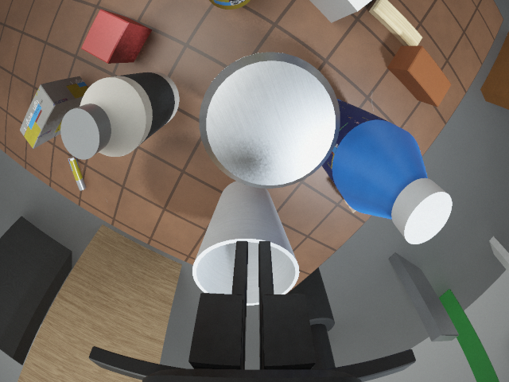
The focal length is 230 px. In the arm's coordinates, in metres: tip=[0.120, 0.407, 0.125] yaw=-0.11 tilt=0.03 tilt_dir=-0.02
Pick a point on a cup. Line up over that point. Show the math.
Cup: pixel (244, 224)
Going straight down, the gripper lands at: (249, 151)
Offset right in the image: about -0.005 m
Offset up in the image: about -0.022 m
Image right, in the arm's axes = (cos(yaw), sin(yaw)) = (cos(-0.11), sin(-0.11)) = (0.994, -0.110)
Image up, in the arm's axes = (-sin(yaw), cos(yaw)) = (0.110, 0.994)
Move = offset right * image right + offset up * image up = -0.005 * (0.994, -0.110) + (-0.022) * (0.110, 0.994) = (-0.007, -0.021) m
Target = tip + move = (0.120, 0.407) + (-0.007, -0.021) = (0.113, 0.386) m
Length of the move = sqrt((-0.007)^2 + (-0.021)^2) = 0.022 m
Lined up before moving (within 0.02 m)? 0.022 >= 0.02, so no
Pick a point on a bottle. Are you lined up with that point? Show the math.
Bottle: pixel (386, 175)
Going straight down, the gripper lands at: (249, 151)
Offset right in the image: about 0.066 m
Offset up in the image: about 0.038 m (measured parallel to the ground, though from here the point appears below the landing spot)
Image right, in the arm's axes = (cos(yaw), sin(yaw)) = (cos(-0.11), sin(-0.11)) = (0.994, -0.110)
Image up, in the arm's axes = (-sin(yaw), cos(yaw)) = (0.110, 0.994)
Move = offset right * image right + offset up * image up = 0.066 * (0.994, -0.110) + 0.038 * (0.110, 0.994) = (0.070, 0.031) m
Target = tip + move = (0.120, 0.407) + (0.070, 0.031) = (0.190, 0.438) m
Length of the move = sqrt(0.070^2 + 0.031^2) = 0.077 m
Lined up (within 0.02 m)? 0.077 >= 0.02, so no
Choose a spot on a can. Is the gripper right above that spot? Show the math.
Can: pixel (270, 120)
Going straight down, the gripper lands at: (249, 151)
Offset right in the image: about 0.007 m
Offset up in the image: about 0.060 m
Image right, in the arm's axes = (cos(yaw), sin(yaw)) = (cos(-0.11), sin(-0.11)) = (0.994, -0.110)
Image up, in the arm's axes = (-sin(yaw), cos(yaw)) = (0.110, 0.994)
Move = offset right * image right + offset up * image up = 0.007 * (0.994, -0.110) + 0.060 * (0.110, 0.994) = (0.014, 0.059) m
Target = tip + move = (0.120, 0.407) + (0.014, 0.059) = (0.134, 0.466) m
Length of the move = sqrt(0.014^2 + 0.059^2) = 0.061 m
Lined up (within 0.02 m)? 0.061 >= 0.02, so no
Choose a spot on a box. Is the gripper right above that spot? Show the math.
Box: pixel (51, 109)
Going straight down, the gripper lands at: (249, 151)
Offset right in the image: about -0.172 m
Offset up in the image: about 0.074 m
Image right, in the arm's axes = (cos(yaw), sin(yaw)) = (cos(-0.11), sin(-0.11)) = (0.994, -0.110)
Image up, in the arm's axes = (-sin(yaw), cos(yaw)) = (0.110, 0.994)
Move = offset right * image right + offset up * image up = -0.172 * (0.994, -0.110) + 0.074 * (0.110, 0.994) = (-0.163, 0.092) m
Target = tip + move = (0.120, 0.407) + (-0.163, 0.092) = (-0.043, 0.499) m
Length of the move = sqrt((-0.163)^2 + 0.092^2) = 0.187 m
Lined up (within 0.02 m)? 0.187 >= 0.02, so no
